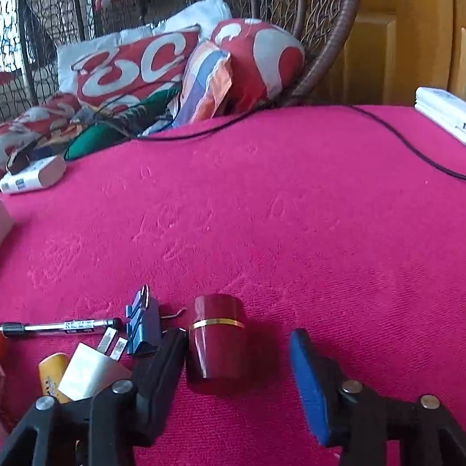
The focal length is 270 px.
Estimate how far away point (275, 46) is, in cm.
27.8
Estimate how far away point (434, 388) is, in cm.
9.9
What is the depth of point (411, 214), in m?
0.173
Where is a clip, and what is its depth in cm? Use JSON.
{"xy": [141, 319], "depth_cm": 13.3}
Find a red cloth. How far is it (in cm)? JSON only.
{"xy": [284, 210], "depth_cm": 19.4}
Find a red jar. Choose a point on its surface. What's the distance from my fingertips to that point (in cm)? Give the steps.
Where the fingertips would meet: pixel (239, 337), depth ~ 12.9 cm
Red jar: pixel (216, 339), depth ~ 10.9 cm
Forward = object depth - fingertip depth = 10.9 - 12.9 = -2.0 cm
Right of the fingertips ~ -1.0 cm
Down from the fingertips ~ -0.5 cm
Distance = sqrt(forward**2 + right**2 + down**2) = sqrt((-2.0)**2 + (-1.0)**2 + (-0.5)**2) = 2.3 cm
